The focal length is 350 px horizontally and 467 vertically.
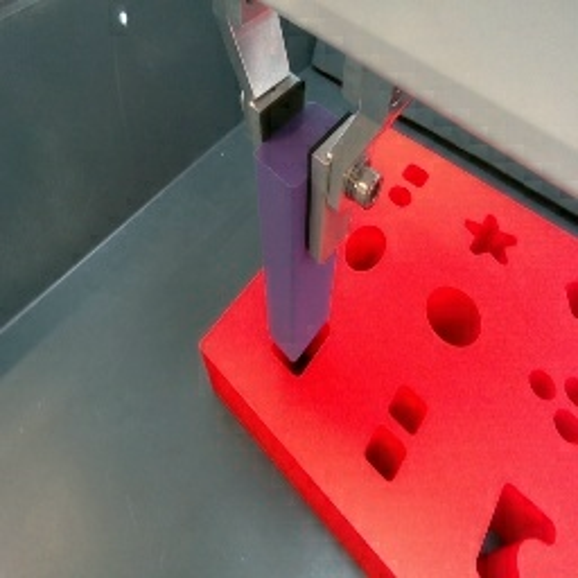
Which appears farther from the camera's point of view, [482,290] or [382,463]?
[482,290]

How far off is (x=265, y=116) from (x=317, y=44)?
37.0cm

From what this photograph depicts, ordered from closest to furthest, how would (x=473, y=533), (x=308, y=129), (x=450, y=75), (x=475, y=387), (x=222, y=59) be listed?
1. (x=450, y=75)
2. (x=308, y=129)
3. (x=473, y=533)
4. (x=475, y=387)
5. (x=222, y=59)

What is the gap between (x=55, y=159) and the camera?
283mm

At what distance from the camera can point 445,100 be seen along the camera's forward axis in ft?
0.22

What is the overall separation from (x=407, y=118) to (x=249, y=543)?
1.185 ft

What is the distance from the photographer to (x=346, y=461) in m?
0.19

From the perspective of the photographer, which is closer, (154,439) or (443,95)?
(443,95)

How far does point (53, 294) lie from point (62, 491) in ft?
0.43

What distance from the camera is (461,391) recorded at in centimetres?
20.7

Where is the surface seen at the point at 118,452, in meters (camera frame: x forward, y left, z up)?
(0.244, 0.114, -0.086)

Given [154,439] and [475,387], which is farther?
[154,439]

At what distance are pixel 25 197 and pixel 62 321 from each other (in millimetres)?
79

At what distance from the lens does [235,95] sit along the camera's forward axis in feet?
1.29

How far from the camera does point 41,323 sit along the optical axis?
29.2 cm

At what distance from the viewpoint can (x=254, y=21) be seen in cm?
11.6

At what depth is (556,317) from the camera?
0.749 feet

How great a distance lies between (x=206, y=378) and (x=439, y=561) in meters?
0.17

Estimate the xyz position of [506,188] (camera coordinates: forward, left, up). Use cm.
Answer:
(35.1, -22.5, 7.6)

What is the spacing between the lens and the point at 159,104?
334 mm

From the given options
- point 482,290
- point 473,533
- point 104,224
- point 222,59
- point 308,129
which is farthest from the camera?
point 222,59

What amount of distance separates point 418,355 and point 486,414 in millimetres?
44

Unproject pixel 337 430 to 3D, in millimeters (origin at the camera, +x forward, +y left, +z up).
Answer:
(199, -31, -60)
